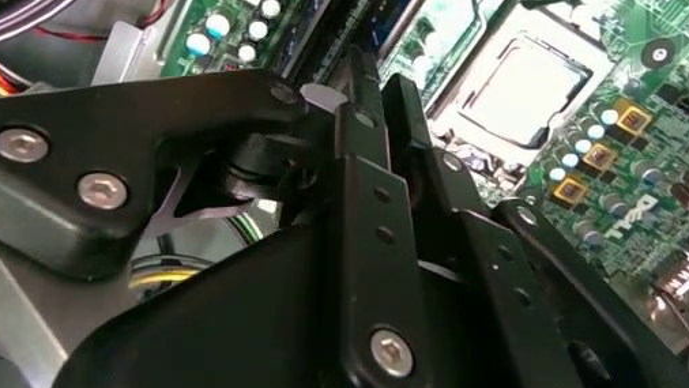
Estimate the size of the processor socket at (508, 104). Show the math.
True size ~ 5.5 cm
Opposite edges: (476, 148), (567, 24)
Apparent size = sqrt((567 - 476)**2 + (148 - 24)**2) = 154 px
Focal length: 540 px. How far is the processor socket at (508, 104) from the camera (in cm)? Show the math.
Depth = focal length * true size / apparent size = 540 * 5.5 / 154 = 19.3 cm
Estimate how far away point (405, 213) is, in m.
0.095
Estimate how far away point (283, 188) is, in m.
0.113
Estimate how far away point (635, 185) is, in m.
0.223
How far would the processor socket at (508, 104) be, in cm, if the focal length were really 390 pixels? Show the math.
Depth = focal length * true size / apparent size = 390 * 5.5 / 154 = 13.9 cm
